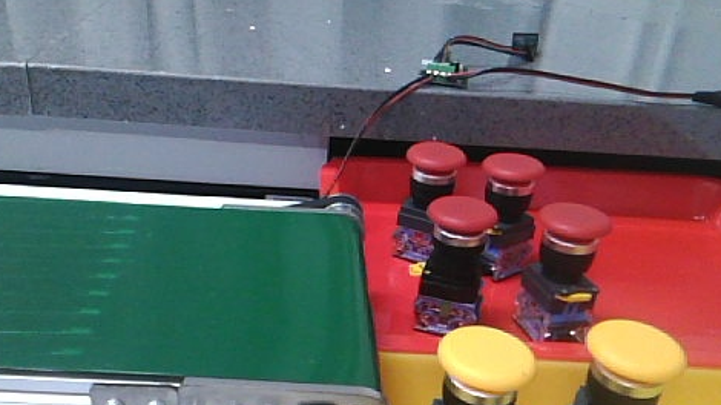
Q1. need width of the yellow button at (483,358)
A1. around 0.037m

